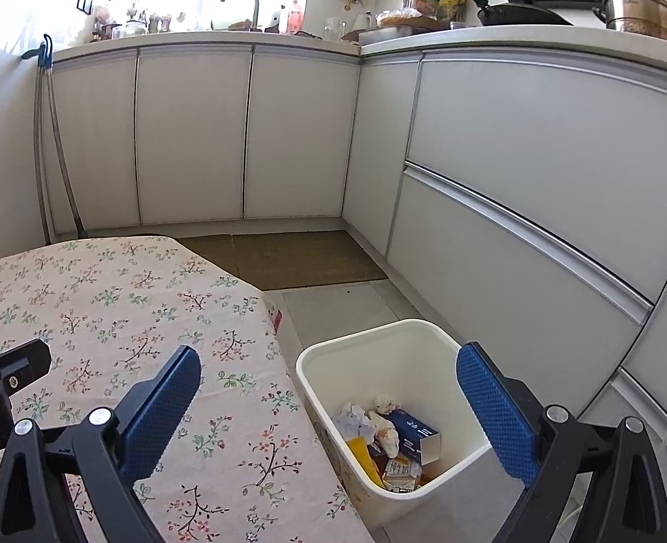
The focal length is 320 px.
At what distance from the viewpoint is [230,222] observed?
1.18 m

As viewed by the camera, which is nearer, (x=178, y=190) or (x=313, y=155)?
(x=178, y=190)

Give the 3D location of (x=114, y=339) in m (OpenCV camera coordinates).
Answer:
(-0.287, 0.092, 0.340)

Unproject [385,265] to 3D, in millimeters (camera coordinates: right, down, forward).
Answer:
(179, -22, 1095)

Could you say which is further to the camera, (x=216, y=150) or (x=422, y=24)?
(x=216, y=150)

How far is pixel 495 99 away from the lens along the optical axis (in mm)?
515

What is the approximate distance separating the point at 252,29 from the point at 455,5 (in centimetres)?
96.7

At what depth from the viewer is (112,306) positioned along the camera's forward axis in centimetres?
38.8

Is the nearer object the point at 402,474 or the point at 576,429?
the point at 576,429

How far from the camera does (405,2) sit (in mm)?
1081

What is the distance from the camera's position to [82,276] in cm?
42.2

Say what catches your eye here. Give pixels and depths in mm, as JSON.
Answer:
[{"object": "counter", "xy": [490, 34], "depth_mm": 452}, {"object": "blue carton", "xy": [415, 430], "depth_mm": 450}, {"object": "white plastic bin", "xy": [389, 347], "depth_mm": 454}, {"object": "brown mat", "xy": [294, 257], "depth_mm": 1138}]

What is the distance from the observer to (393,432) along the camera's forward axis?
18.13 inches

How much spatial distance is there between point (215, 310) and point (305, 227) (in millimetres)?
911

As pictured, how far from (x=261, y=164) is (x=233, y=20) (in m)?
0.77

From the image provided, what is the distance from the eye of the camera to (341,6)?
4.173ft

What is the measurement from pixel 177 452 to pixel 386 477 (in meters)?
0.31

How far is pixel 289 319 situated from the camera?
0.85 metres
